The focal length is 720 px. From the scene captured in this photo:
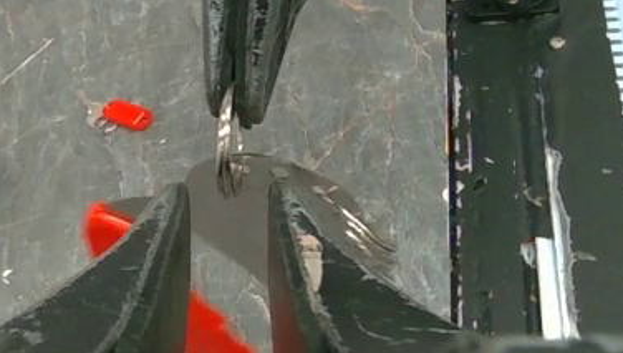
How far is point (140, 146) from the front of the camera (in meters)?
0.578

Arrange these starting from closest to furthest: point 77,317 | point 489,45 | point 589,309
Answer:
point 77,317 → point 589,309 → point 489,45

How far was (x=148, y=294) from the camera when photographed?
0.295 feet

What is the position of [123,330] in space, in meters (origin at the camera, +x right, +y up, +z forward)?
(-0.020, -0.016, 0.077)

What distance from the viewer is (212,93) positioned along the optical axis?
146 mm

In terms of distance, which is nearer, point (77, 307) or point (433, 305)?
point (77, 307)

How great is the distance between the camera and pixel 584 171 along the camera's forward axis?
1.623 feet

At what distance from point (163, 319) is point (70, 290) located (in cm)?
1.3

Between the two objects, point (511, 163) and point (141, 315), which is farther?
point (511, 163)

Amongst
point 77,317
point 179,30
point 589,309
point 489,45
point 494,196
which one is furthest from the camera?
point 179,30

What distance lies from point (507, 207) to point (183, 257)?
1.323ft

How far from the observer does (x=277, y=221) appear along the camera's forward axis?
0.122 meters

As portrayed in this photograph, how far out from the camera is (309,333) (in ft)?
0.255

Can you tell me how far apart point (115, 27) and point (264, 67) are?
1.816ft

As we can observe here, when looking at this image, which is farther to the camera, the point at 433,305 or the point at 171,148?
the point at 171,148

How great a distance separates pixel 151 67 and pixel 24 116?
4.93 inches

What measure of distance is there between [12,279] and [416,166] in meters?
0.316

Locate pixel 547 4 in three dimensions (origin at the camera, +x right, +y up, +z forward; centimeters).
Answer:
(18.1, 13.4, 56.5)

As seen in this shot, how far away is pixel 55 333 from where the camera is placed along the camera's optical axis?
0.075m

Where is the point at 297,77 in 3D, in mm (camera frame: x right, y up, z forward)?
(-12, 82, 583)

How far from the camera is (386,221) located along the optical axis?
0.506 metres

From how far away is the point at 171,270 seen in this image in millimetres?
105

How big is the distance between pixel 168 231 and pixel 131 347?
4.1 centimetres
